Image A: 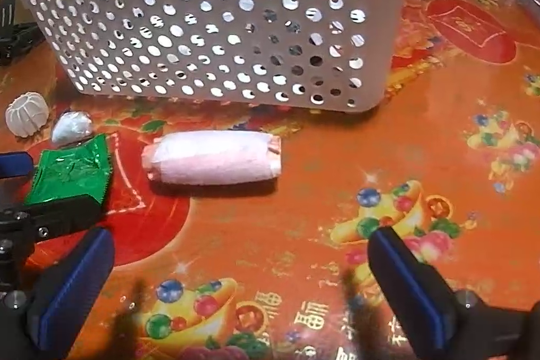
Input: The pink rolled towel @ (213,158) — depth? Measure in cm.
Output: approx. 17.1 centimeters
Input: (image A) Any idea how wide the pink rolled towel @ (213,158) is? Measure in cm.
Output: approx. 3.1 centimeters
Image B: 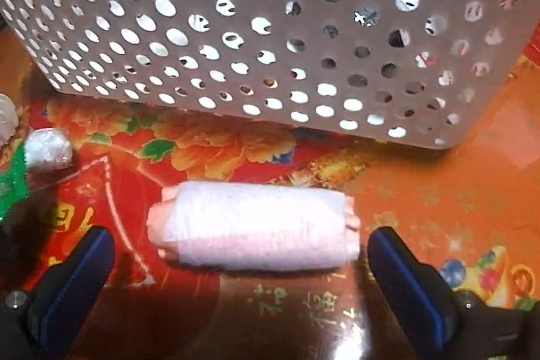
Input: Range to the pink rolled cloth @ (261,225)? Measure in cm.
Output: approx. 10.9 centimeters
